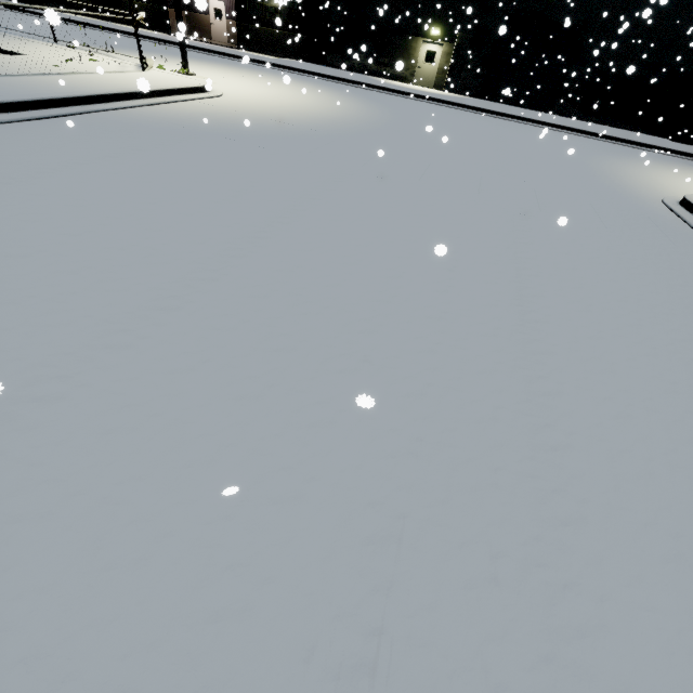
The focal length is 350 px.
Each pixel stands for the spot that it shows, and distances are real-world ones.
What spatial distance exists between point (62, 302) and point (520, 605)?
4419 millimetres

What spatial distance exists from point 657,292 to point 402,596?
618 centimetres

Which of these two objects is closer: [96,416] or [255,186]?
[96,416]

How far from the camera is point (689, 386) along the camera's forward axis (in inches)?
149

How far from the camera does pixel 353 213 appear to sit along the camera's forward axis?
6039 millimetres

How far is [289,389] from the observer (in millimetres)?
2945

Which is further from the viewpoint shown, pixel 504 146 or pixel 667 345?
pixel 504 146

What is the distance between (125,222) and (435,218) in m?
5.04

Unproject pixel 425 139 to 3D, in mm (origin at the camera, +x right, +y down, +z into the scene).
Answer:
(2701, -7134, 11922)

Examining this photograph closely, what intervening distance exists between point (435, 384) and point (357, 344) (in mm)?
851

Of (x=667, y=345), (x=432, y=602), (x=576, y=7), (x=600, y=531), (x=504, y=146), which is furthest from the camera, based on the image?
(x=576, y=7)

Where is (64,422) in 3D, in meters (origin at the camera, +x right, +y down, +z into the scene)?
(-1.98, 0.54, 2.44)

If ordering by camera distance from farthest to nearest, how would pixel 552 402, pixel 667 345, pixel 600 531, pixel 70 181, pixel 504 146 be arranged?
pixel 504 146
pixel 70 181
pixel 667 345
pixel 552 402
pixel 600 531

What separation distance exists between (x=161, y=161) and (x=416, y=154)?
6885 mm

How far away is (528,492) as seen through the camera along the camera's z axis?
255cm

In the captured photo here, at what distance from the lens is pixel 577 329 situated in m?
4.30

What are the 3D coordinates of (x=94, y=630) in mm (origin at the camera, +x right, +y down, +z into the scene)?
(-1217, 1374, 1675)

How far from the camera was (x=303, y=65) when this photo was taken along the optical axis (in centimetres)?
2336

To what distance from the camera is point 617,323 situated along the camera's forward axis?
180 inches

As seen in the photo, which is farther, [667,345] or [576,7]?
[576,7]

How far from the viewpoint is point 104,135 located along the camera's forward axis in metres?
7.25

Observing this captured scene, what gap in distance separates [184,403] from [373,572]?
1793 millimetres

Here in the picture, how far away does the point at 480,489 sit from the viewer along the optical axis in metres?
2.52
